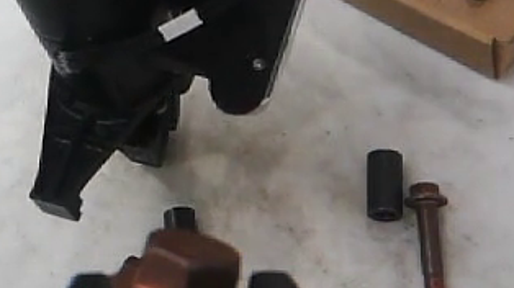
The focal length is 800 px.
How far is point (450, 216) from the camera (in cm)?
40.6
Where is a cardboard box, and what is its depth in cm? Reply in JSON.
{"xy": [403, 23], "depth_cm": 45.0}
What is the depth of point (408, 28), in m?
0.45
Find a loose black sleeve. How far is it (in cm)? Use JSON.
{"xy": [380, 184], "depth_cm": 41.1}
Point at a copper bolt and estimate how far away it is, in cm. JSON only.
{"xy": [431, 261], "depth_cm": 39.1}
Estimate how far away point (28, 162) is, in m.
0.51
